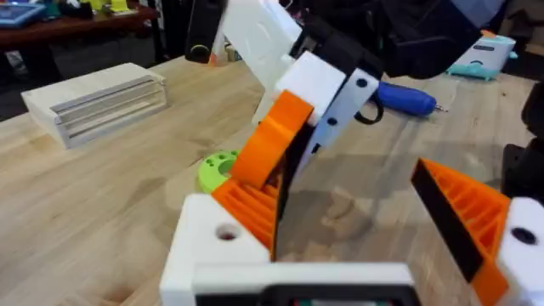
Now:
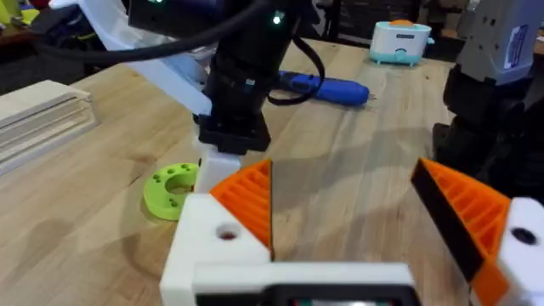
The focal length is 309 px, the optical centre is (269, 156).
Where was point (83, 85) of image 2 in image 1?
[159, 70]
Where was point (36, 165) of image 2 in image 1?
[114, 137]
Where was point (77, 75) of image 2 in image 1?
[152, 61]
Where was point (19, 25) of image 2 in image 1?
[108, 12]
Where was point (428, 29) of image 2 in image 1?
[512, 42]
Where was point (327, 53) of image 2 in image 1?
hidden
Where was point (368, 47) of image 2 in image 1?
hidden
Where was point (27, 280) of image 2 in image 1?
[99, 235]
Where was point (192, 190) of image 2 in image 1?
hidden
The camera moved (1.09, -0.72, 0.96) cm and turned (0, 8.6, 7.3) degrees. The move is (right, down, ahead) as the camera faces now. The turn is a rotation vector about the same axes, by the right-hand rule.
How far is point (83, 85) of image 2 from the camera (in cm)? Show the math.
Same point in image 1: (159, 70)
Lens distortion: small
Corrected for the turn = (159, 70) rotated by (0, -8.6, -7.3) degrees = (92, 83)
Parallax in x = 92 − 83 = 9 px, too small to triangulate
Estimated depth ≈ 63.4 cm
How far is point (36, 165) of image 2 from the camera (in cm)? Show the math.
Same point in image 1: (114, 137)
Lens distortion: small
Corrected for the turn = (114, 137) rotated by (0, -8.6, -7.3) degrees = (49, 160)
Parallax in x = 49 − 36 = 13 px
Pixels from centre = 49 − 269 = -220 px
Depth = (focal length × move right − pixels from centre × move ahead) / parallax = (309 × 1.09 − (-220) × 0.96) / 13 = (336.81 − (-211.2)) / 13 = 548.01 / 13 = 42.2 cm
